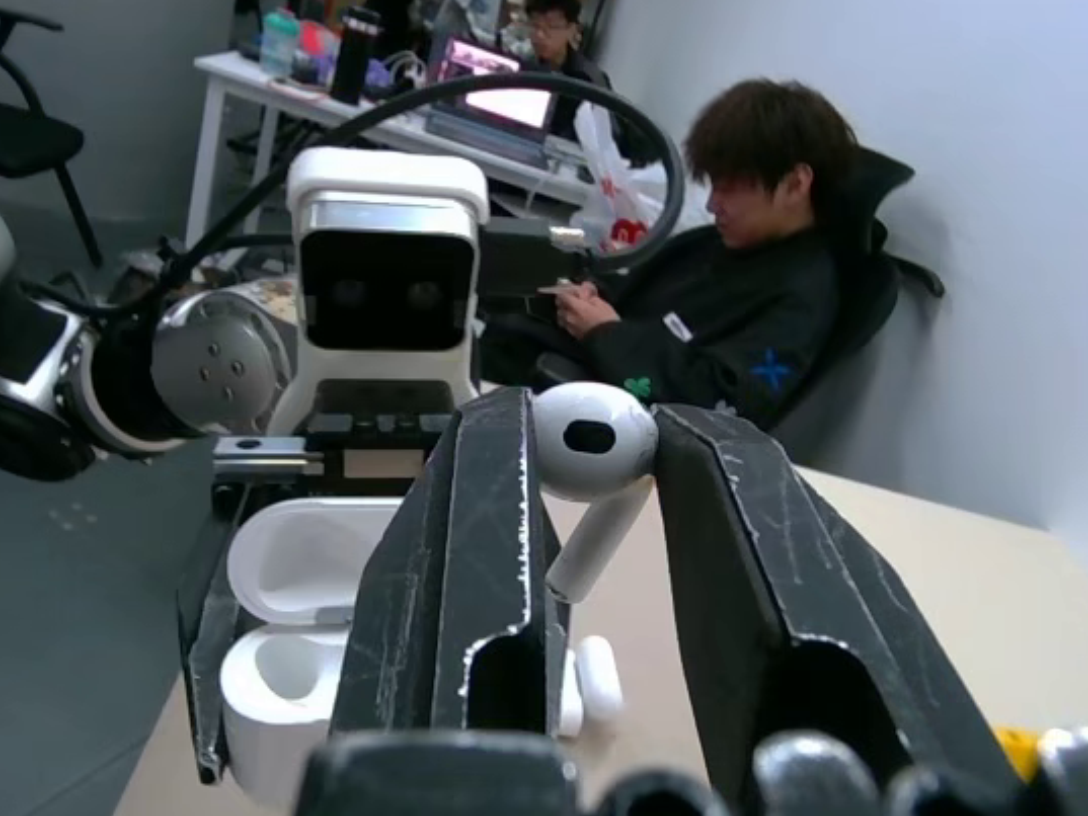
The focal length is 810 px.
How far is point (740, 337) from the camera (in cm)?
104.9
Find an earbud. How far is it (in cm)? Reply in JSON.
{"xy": [590, 450], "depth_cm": 10.0}
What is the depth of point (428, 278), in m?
0.188
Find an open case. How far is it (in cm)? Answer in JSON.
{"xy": [308, 634], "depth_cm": 13.1}
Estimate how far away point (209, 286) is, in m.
0.300
